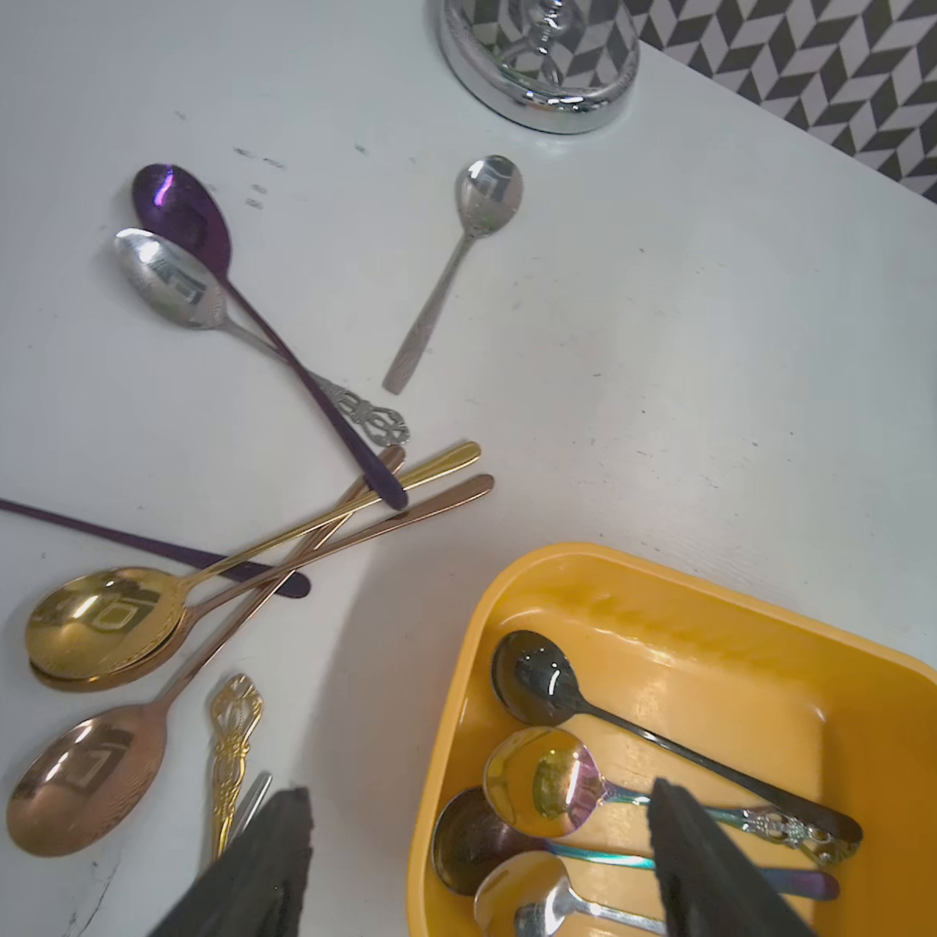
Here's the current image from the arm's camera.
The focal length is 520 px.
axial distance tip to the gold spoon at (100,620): 0.109m
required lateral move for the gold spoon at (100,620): left
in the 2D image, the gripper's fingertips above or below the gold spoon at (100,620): below
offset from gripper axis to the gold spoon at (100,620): left 0.142m / down 0.051m
